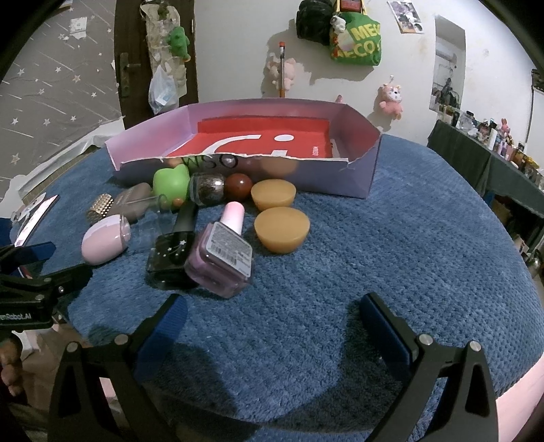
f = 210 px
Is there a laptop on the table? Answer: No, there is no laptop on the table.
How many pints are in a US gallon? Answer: 8 pints
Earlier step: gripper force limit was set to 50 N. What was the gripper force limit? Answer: 50 N
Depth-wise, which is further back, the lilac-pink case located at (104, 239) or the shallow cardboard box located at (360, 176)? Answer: The shallow cardboard box.
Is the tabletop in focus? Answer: Yes, the blue tabletop looks sharp and its texture is clear.
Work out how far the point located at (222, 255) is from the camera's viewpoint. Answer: 4.0 inches.
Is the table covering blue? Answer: Yes, the table covering is blue.
